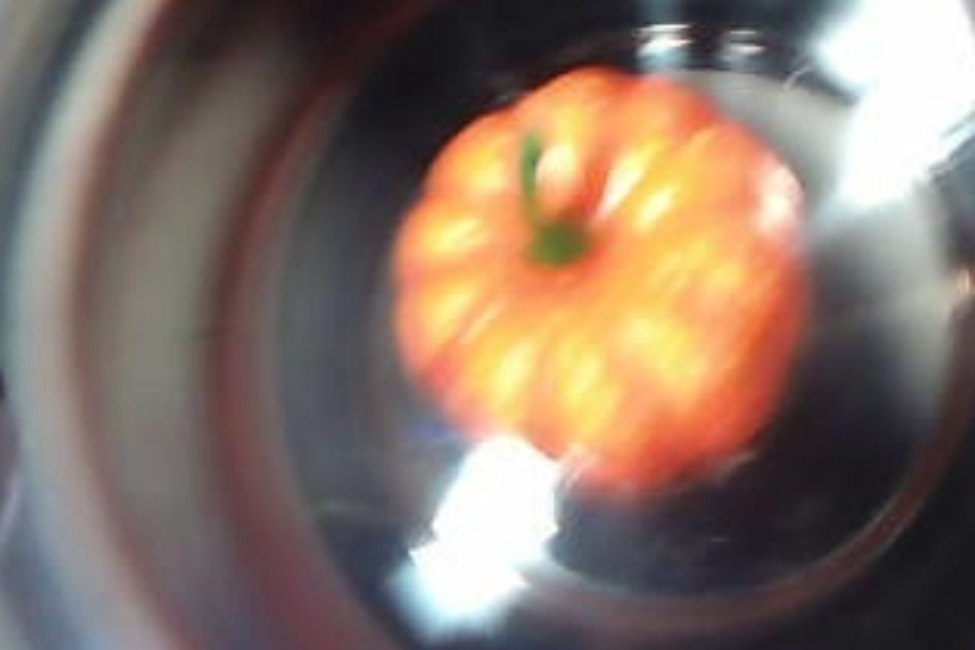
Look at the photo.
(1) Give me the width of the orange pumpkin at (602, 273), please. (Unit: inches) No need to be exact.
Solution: 3
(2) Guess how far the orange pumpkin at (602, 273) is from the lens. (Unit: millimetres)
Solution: 249
